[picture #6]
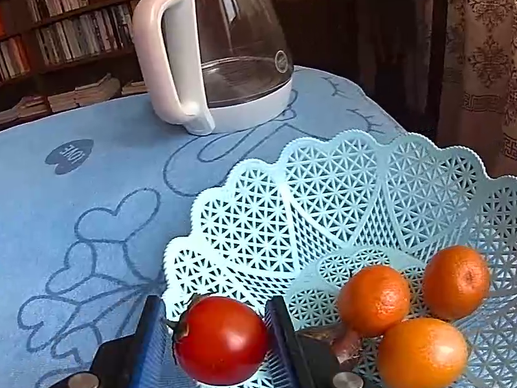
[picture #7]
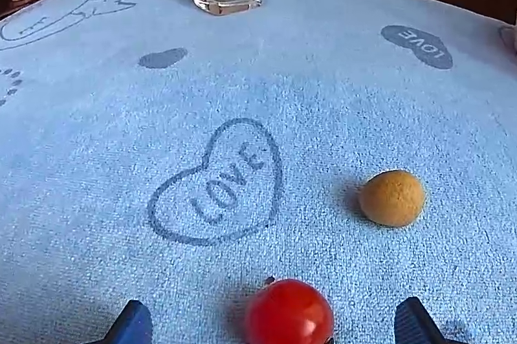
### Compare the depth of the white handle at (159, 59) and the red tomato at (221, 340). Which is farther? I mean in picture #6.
Farther: the white handle

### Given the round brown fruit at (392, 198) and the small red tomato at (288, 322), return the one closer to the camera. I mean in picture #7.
Closer: the small red tomato

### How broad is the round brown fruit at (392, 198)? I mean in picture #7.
Looks like 1.2 inches.

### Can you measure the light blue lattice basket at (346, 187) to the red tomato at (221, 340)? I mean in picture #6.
They're about 7.3 inches apart.

